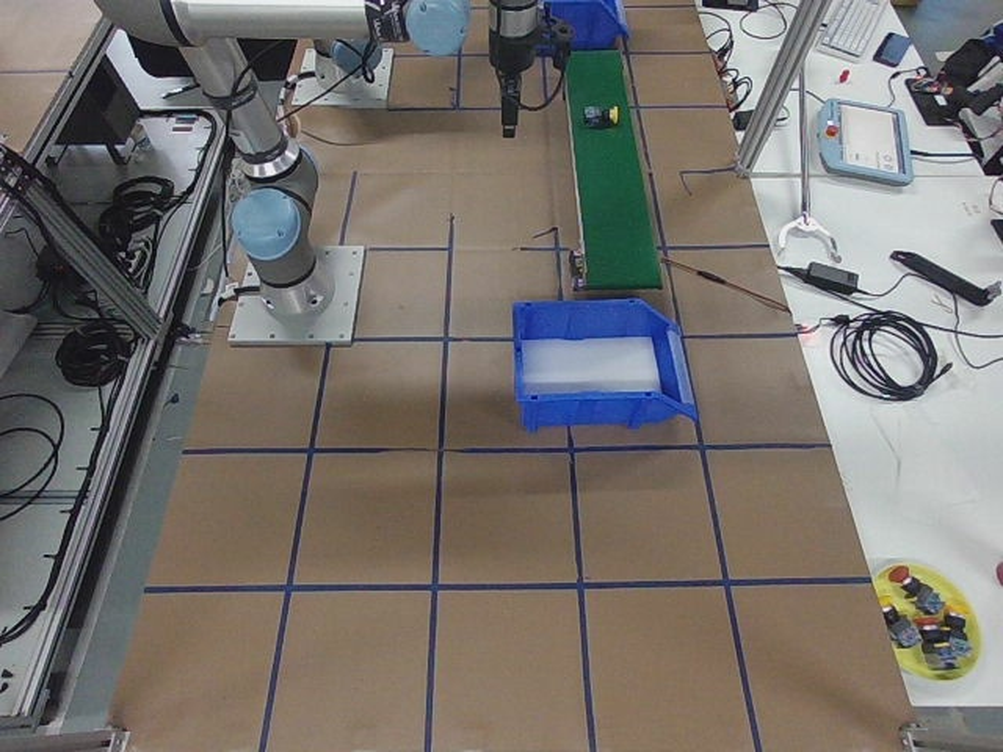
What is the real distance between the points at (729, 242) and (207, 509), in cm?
119.0
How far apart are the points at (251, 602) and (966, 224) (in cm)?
177.4
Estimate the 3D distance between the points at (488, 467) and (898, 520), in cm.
76.2
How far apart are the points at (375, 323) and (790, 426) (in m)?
0.84
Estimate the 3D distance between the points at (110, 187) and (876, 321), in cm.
265.7
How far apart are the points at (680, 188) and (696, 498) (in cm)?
76.4
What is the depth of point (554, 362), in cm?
111.0
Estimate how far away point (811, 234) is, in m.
1.41
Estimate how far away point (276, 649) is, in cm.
90.2
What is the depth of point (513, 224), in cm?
133.8
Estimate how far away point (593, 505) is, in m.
1.01
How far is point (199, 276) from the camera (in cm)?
229.5
